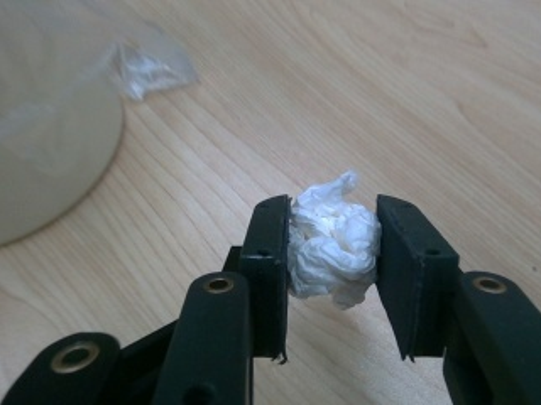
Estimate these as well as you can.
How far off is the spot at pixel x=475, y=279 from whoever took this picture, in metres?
Roughly 0.068 m from the viewpoint.
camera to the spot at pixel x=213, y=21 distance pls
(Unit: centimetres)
The spot at pixel x=213, y=21 sits about 25.4 cm away.
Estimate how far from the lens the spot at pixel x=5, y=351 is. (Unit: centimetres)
Roughly 16.5 cm from the viewpoint.
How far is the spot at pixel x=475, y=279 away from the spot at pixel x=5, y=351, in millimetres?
roughly 186 mm
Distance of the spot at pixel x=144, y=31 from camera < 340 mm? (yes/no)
yes
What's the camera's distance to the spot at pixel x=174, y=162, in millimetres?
That's 201 mm.
